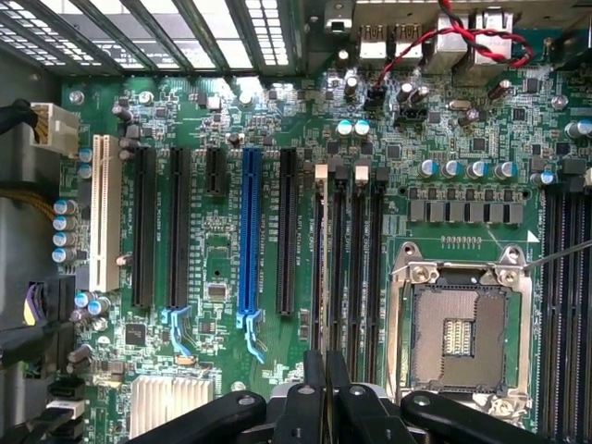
Quick one: depth of pixel (403, 344)?

200 mm.

Estimate the camera's range to pixel (120, 259).

About 198 mm from the camera.

Find the depth of pixel (527, 256).

It's roughly 197 mm from the lens.

depth check: pixel (410, 125) beyond pixel (244, 424)? Reply YES or NO.

YES

distance camera pixel (63, 207)

It's roughly 204 mm from the lens.

How far apart, point to point, are pixel (215, 184) and pixel (63, 207)?

I'd say 89 mm.

